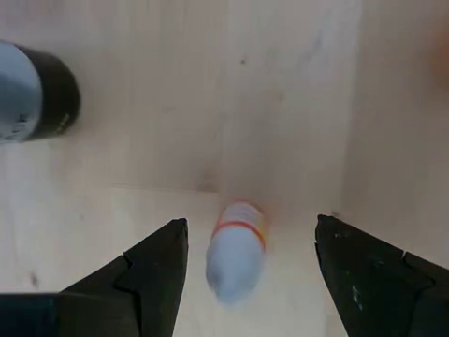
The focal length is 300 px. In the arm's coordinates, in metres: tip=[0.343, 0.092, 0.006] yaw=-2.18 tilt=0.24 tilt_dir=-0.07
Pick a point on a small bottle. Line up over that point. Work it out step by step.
Small bottle: pixel (236, 247)
Spot straight below the gripper: (249, 224)
Offset right in the picture: about -0.004 m
Offset up in the picture: about 0.000 m
Picture right, in the arm's axes = (cos(yaw), sin(yaw)) = (cos(-2.18), sin(-2.18)) = (-0.572, -0.820)
Picture up, in the arm's axes = (-sin(yaw), cos(yaw)) = (0.820, -0.572)
Move = offset right * picture right + offset up * picture up = -0.004 * (-0.572, -0.820) + 0.000 * (0.820, -0.572) = (0.002, 0.003) m
Goal = tip + move = (0.343, 0.092) + (0.002, 0.003) = (0.345, 0.095) m
Distance to move = sqrt(0.002^2 + 0.003^2) = 0.004 m
Lined up before moving (within 0.02 m)? 0.004 < 0.02, so yes
